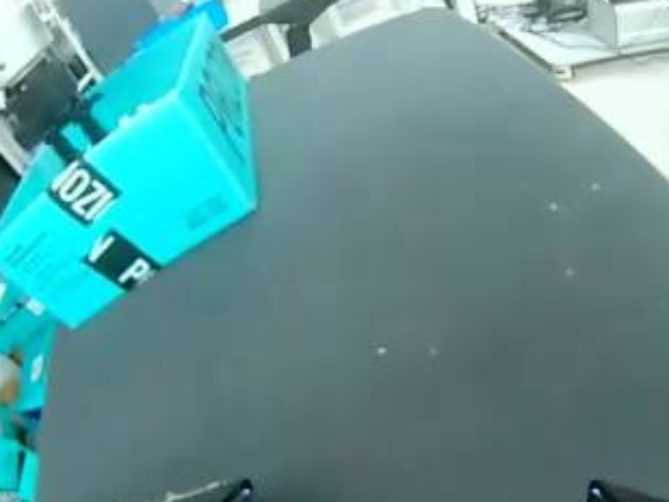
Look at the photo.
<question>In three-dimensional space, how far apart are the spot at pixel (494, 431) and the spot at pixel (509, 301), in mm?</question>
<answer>91</answer>
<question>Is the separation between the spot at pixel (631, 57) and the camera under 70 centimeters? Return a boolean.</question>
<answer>False</answer>
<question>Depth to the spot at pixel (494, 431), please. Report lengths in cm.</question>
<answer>23.5</answer>
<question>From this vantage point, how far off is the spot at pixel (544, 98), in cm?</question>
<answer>42.6</answer>
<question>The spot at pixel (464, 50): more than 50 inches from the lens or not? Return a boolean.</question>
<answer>False</answer>
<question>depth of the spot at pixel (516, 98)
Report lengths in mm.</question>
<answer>441</answer>
